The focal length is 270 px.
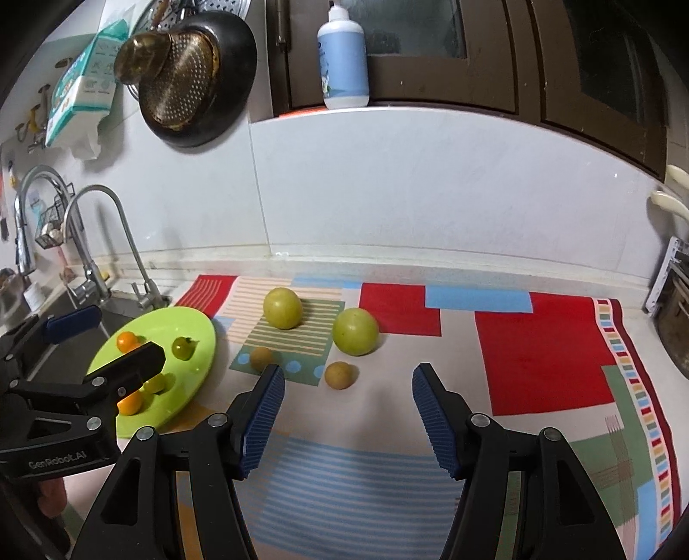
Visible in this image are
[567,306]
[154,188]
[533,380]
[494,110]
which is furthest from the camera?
[154,188]

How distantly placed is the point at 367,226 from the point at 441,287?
128 millimetres

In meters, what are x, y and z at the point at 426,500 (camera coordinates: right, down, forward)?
(0.058, 0.151, 0.148)

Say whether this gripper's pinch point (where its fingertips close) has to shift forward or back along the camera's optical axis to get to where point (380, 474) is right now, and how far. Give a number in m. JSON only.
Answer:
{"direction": "forward", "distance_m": 0.042}

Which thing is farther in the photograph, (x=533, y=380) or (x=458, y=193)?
(x=458, y=193)

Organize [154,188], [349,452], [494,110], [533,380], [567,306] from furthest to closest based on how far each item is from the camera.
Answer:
[154,188], [567,306], [494,110], [533,380], [349,452]

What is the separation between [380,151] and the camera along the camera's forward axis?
28.2cm

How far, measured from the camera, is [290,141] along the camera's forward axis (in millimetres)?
291

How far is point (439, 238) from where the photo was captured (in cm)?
33.2

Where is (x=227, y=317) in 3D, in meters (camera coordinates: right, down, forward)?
(-0.169, 0.030, 0.344)

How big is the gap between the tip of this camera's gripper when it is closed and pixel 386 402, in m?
0.12

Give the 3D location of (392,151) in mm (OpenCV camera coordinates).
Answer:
(53, -172, 279)

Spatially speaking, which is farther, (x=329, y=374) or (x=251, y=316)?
(x=251, y=316)

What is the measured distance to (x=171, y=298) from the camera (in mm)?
406

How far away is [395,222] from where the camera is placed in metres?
0.33

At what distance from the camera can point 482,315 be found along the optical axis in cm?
30.8

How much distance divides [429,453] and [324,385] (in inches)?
4.68

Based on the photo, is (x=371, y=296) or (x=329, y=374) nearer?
(x=329, y=374)

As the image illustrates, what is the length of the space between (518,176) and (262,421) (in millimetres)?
355

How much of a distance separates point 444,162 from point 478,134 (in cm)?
5.7

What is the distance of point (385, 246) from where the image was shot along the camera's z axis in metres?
0.35

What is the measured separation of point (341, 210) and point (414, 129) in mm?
142

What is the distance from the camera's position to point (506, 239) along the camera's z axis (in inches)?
12.14

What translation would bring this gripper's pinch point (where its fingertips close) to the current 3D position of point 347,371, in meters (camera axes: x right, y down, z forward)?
(-0.002, 0.033, 0.110)

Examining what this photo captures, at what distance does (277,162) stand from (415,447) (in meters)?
0.36

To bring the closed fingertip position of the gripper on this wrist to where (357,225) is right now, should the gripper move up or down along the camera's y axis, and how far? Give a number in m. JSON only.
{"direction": "up", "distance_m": 0.132}

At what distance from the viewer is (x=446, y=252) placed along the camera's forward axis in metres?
0.34
